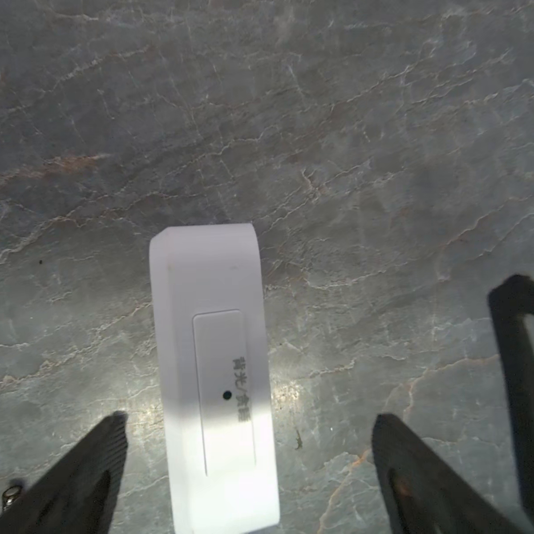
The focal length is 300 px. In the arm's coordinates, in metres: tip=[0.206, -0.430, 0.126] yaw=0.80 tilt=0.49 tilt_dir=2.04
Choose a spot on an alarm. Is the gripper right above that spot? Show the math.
Alarm: at (214, 351)
Going straight down, the gripper lands at: (230, 393)
Gap right in the image ≈ -0.007 m
Gap up in the image ≈ 0.017 m
Image right, in the arm's axes = (cos(yaw), sin(yaw)) = (cos(0.80), sin(0.80)) = (0.697, 0.717)
Image up, in the arm's axes = (-sin(yaw), cos(yaw)) = (-0.717, 0.697)
Move = gap right × image right + gap up × image up = -0.007 × (0.697, 0.717) + 0.017 × (-0.717, 0.697) = (-0.017, 0.007) m
Goal = tip + move = (0.206, -0.430) + (-0.017, 0.007) = (0.189, -0.423) m
Length of the move = √((-0.017)² + 0.007²) = 0.018 m
Lined up (within 0.02 m)? 0.018 < 0.02, so yes
